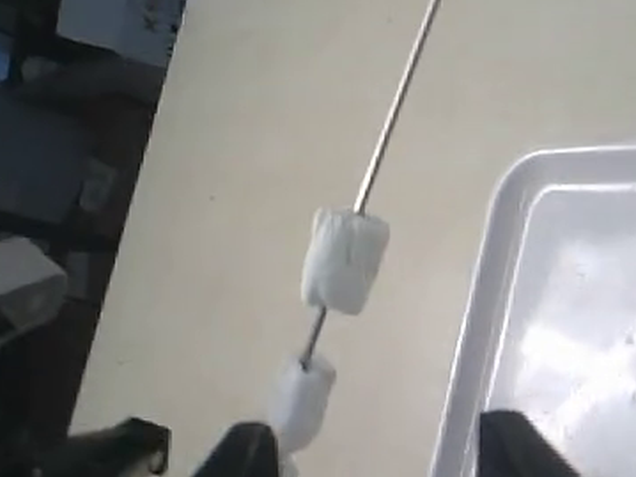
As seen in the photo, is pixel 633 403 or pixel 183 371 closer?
pixel 633 403

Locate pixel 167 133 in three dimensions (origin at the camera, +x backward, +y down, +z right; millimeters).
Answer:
(-897, -106, -152)

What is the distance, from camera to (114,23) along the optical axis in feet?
6.154

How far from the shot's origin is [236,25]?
31.57 inches

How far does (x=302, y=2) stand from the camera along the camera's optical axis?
2.245ft

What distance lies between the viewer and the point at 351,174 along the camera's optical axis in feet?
1.791

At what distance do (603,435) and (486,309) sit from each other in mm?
88

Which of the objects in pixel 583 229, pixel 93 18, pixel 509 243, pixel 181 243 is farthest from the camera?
pixel 93 18

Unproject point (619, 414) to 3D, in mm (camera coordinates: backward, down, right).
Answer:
(-319, 65, 112)

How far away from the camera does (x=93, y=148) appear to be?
202.8 centimetres

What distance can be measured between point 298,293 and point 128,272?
0.375 m

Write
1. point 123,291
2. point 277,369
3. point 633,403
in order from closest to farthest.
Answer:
point 633,403, point 277,369, point 123,291

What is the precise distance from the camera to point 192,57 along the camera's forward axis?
89.3 cm

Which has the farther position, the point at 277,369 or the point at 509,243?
the point at 277,369

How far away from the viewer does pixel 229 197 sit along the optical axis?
71.1 cm

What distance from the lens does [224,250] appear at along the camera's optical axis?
0.690 metres

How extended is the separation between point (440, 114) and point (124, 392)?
1.488 feet

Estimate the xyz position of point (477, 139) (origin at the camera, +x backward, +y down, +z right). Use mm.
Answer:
(-442, -51, 81)

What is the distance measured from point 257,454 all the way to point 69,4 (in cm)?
188.2

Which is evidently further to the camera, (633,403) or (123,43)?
(123,43)

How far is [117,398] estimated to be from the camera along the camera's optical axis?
2.682 feet

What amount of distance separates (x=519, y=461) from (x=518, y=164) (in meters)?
0.309

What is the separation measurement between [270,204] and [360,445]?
0.230 meters
